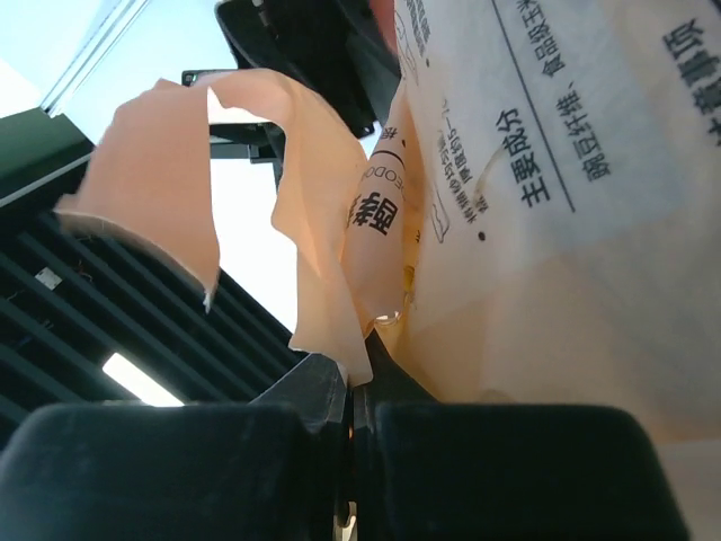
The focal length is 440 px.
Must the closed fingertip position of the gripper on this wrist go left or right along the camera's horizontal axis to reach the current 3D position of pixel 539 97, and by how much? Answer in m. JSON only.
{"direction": "right", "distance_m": 0.039}

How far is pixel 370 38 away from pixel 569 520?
0.253 m

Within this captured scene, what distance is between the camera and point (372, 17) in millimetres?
248

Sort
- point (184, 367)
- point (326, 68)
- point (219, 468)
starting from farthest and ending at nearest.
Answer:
point (184, 367) → point (326, 68) → point (219, 468)

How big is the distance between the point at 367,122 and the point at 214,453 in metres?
0.290

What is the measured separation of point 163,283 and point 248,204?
1060 mm

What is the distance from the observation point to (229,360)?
2005 mm

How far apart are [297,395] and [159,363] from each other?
192.7 centimetres

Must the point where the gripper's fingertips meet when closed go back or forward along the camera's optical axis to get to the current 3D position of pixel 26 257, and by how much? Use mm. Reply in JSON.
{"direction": "forward", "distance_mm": 1457}

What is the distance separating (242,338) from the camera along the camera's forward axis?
6.822 ft

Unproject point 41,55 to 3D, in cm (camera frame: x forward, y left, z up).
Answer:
(88.4, 65.0, 43.3)

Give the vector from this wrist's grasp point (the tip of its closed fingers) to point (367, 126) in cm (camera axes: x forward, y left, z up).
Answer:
(15.1, -0.7, 11.5)

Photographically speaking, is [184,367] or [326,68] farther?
[184,367]

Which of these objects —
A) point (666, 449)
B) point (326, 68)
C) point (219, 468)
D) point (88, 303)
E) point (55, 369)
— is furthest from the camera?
point (88, 303)

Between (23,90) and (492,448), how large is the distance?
4.035ft

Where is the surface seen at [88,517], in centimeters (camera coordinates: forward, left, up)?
(2.9, 1.8, -1.7)

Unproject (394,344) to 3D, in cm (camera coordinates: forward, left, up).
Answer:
(12.8, -0.9, -2.1)

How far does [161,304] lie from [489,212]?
2.016m

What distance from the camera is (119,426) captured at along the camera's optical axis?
3.3cm

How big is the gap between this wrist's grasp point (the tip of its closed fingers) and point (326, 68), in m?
0.201

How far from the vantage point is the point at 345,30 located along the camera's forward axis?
28.1cm

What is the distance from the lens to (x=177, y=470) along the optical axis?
31mm

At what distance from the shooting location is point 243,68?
267mm

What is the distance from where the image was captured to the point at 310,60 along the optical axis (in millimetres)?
279

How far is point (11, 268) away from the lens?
152.4cm

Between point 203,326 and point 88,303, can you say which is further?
point 203,326

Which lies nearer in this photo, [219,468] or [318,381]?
[219,468]
